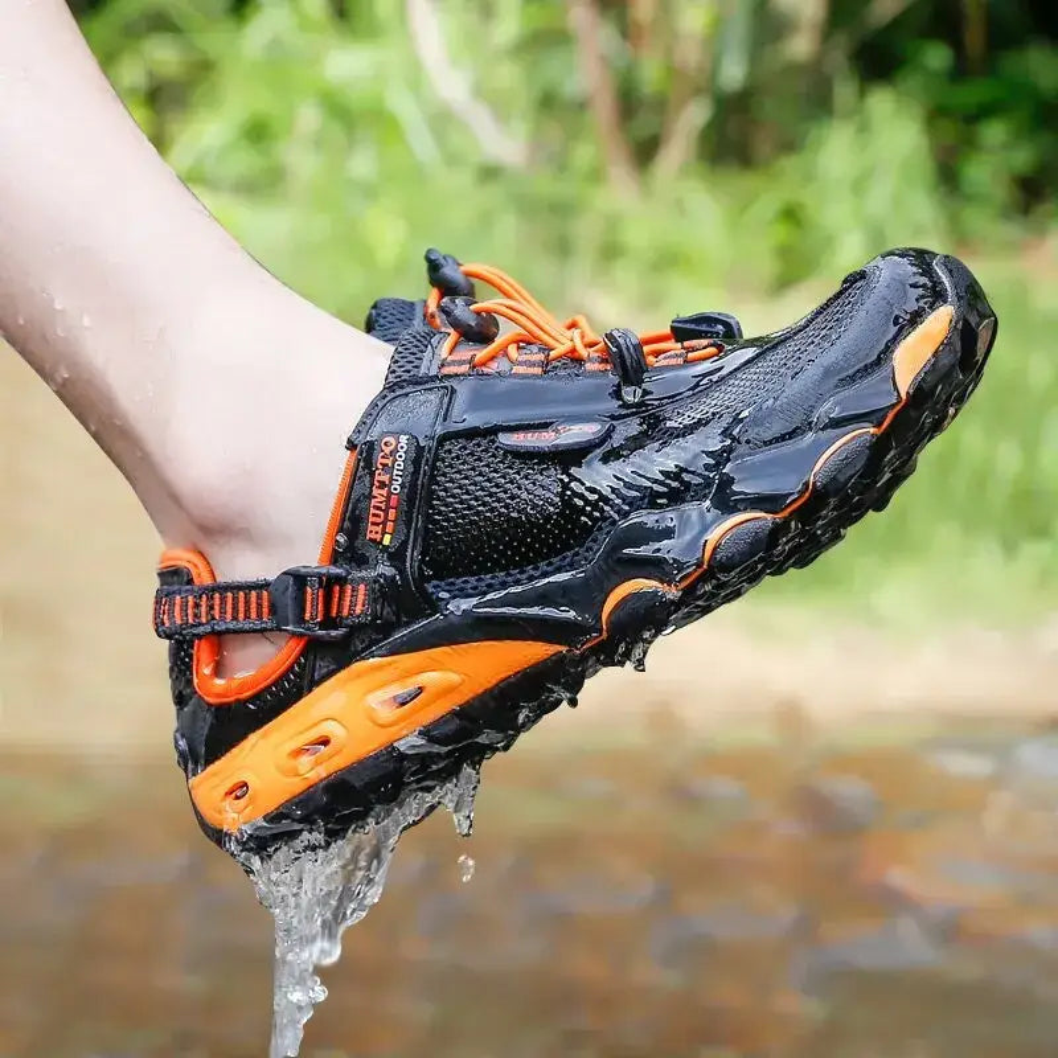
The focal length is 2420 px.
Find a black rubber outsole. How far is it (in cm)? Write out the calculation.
Pixel: (661, 606)
Edges: (254, 849), (995, 325)
Apparent span = √((995 - 254)² + (849 - 325)²) = 908 px
Physical span ≈ 28.3 cm
Distance = focal length · physical span / apparent span = 2420 · 28.3 / 908 = 75.4 cm
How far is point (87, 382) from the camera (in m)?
0.806
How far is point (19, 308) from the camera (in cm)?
79.6
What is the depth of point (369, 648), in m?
0.790
